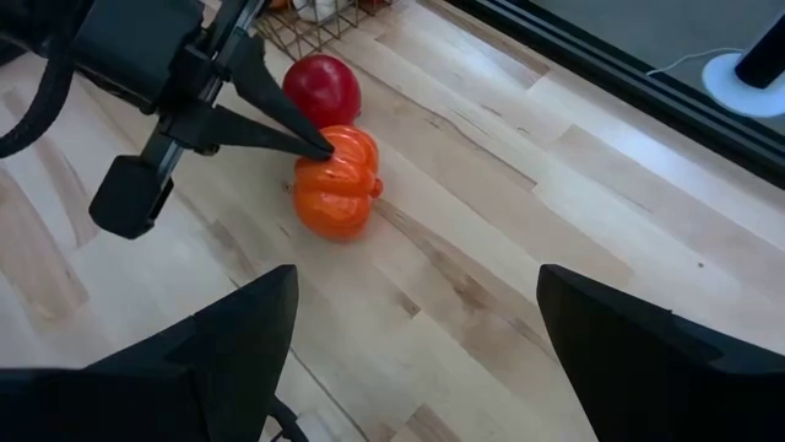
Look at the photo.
Considering only straight-line distance, is the red fruit near [321, 89] more than 12 centimetres from the gripper's fingertips?
Yep
Is advancing the gripper 35 centimetres enough to take its fingertips past the orange pumpkin near [335, 179]?
Yep
In the picture, does the path from the orange pumpkin near [335, 179] to the red fruit near [321, 89] go down or up?
Up
Seen in this image, does the gripper lie right or left of the orange pumpkin near [335, 179]?
Right
